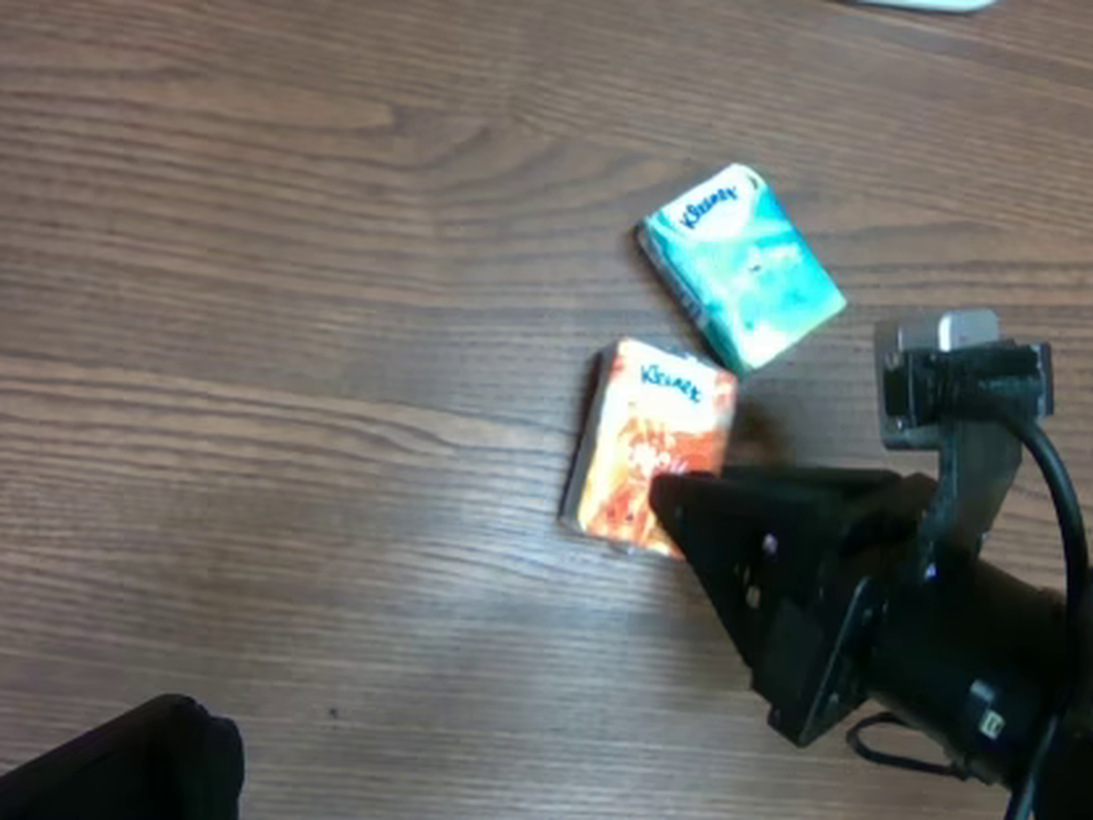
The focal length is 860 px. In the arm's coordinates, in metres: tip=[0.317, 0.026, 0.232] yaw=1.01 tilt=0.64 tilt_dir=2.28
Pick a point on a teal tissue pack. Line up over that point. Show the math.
Teal tissue pack: pixel (723, 245)
Where the gripper would land: (488, 628)
Error right in the picture ~ 0.084 m
Error up in the picture ~ 0.150 m
Picture right, in the arm's axes = (cos(yaw), sin(yaw)) = (cos(1.01), sin(1.01)) = (0.532, 0.847)
Picture up, in the arm's axes = (-sin(yaw), cos(yaw)) = (-0.847, 0.532)
Move = error right * picture right + error up * picture up = 0.084 * (0.532, 0.847) + 0.150 * (-0.847, 0.532) = (-0.082, 0.151) m
Goal = tip + move = (0.317, 0.026) + (-0.082, 0.151) = (0.235, 0.177) m
Distance to move = sqrt((-0.082)**2 + 0.151**2) = 0.172 m
Lined up to begin with (within 0.02 m)? 0.172 >= 0.02, so no
